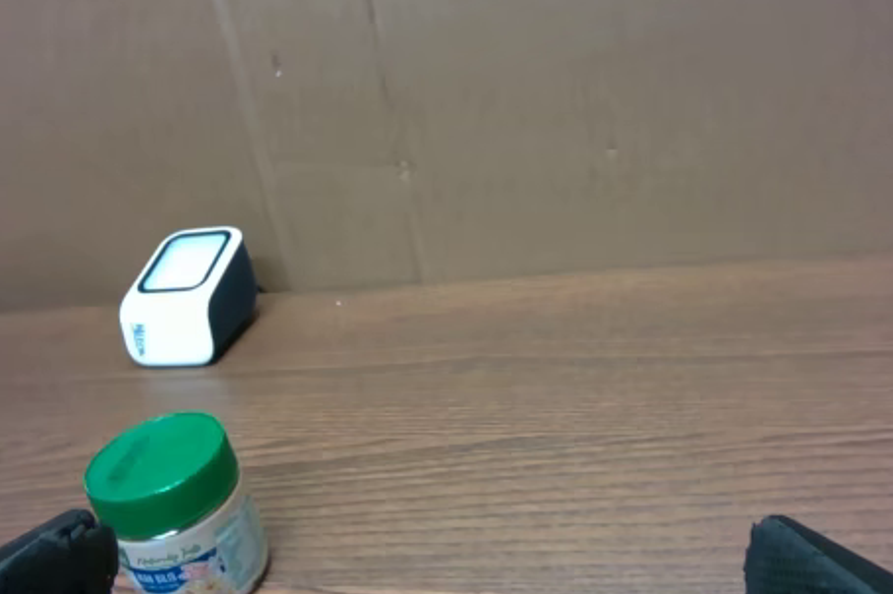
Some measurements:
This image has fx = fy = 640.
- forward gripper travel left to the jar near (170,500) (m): 0.15
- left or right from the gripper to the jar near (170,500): left
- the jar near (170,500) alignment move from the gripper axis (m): left: 0.12, down: 0.12
